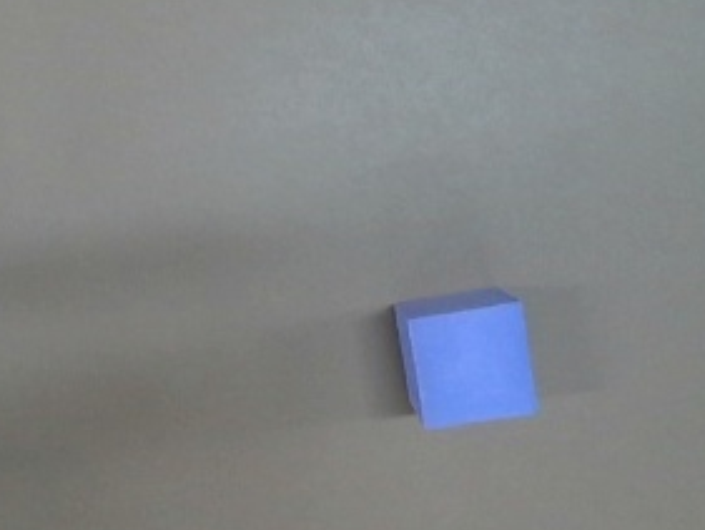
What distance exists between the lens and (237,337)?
22.33 inches

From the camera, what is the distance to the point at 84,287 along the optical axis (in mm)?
556

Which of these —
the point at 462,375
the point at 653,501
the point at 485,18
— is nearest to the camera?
the point at 462,375

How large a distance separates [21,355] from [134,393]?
71mm

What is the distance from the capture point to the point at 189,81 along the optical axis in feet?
1.801

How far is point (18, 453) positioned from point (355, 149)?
10.59 inches

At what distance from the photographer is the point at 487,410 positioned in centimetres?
52.2

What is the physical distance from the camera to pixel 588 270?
0.580 meters

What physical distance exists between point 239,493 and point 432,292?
0.165 meters

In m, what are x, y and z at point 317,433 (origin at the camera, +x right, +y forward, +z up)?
(-0.022, 0.577, -0.099)

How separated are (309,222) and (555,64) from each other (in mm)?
164

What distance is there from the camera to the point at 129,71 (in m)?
0.545

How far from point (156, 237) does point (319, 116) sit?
117mm

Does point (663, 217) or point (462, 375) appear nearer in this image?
point (462, 375)

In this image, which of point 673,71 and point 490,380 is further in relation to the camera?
point 673,71

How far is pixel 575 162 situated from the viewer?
0.573 meters

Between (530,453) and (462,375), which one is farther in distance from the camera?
(530,453)

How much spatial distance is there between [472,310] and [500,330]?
0.017m

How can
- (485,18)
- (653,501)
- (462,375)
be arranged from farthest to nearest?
(653,501), (485,18), (462,375)

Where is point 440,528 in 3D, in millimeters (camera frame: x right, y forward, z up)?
(50, 589, -156)

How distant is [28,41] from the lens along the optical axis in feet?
1.766

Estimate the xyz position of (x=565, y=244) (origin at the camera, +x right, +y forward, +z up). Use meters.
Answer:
(0.120, 0.577, 0.012)

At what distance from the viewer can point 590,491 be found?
594mm
